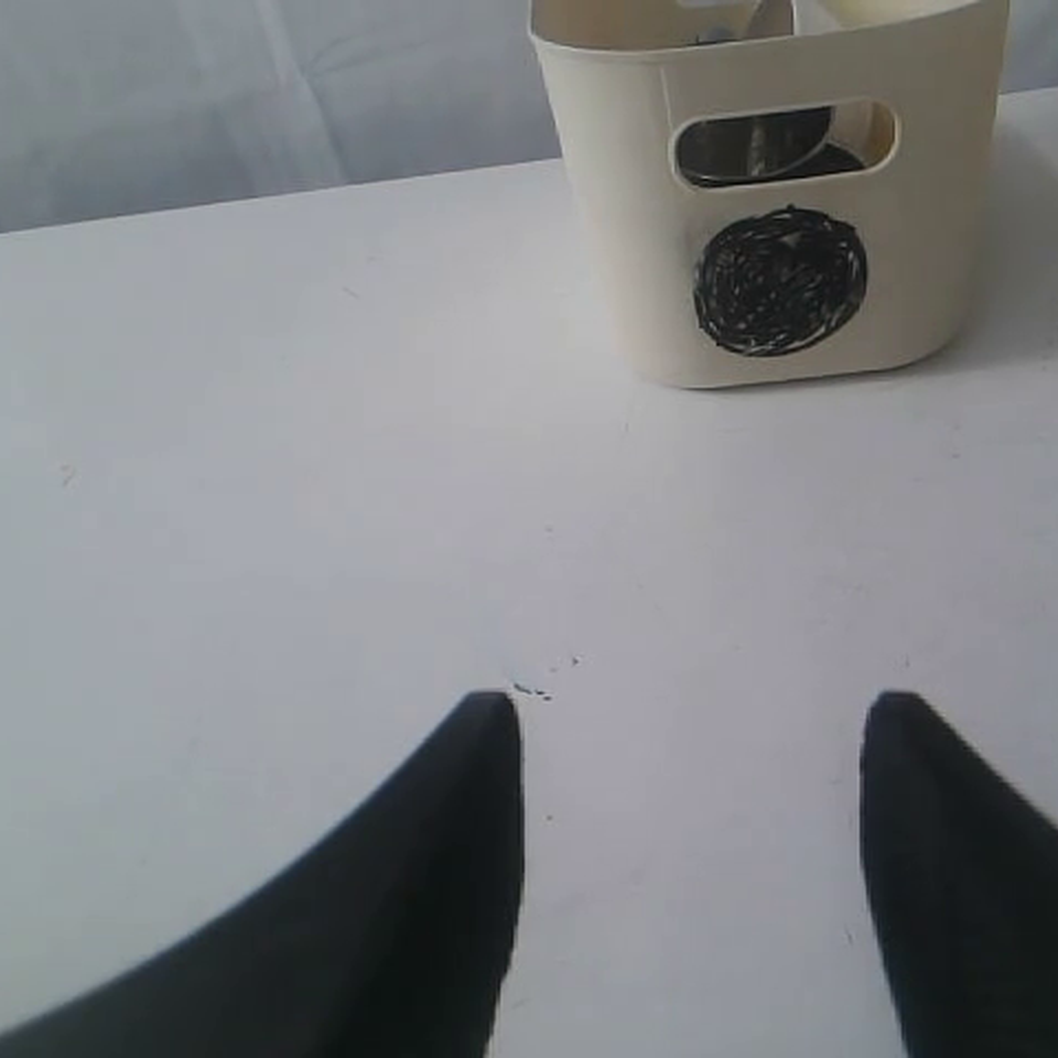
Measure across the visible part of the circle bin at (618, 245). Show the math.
Real size ≈ 14.5 cm
Edge pixels: (578, 195), (986, 195)
Size in the image = 986 − 578 = 408 px
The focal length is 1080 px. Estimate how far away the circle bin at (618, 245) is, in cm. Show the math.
Depth = focal length × real size ÷ size in the image = 1080 × 14.5 ÷ 408 = 38.4 cm
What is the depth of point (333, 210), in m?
0.663
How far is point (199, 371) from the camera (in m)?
0.510
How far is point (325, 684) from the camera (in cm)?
33.1
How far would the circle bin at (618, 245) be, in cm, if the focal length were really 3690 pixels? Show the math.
Depth = focal length × real size ÷ size in the image = 3690 × 14.5 ÷ 408 = 131.1 cm
